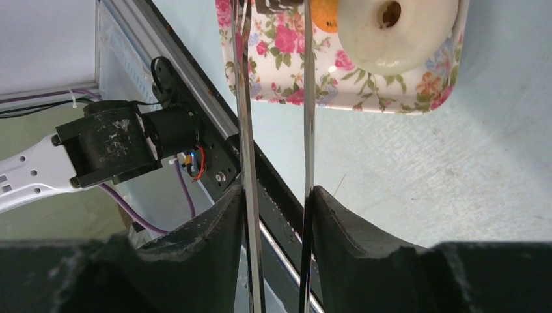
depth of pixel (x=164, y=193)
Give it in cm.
56.6
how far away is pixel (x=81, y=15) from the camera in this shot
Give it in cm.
49.5
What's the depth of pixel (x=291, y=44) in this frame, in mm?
245
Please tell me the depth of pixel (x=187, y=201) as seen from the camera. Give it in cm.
50.0
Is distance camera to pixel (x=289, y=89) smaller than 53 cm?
yes
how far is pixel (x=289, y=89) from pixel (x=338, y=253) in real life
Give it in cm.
20.2
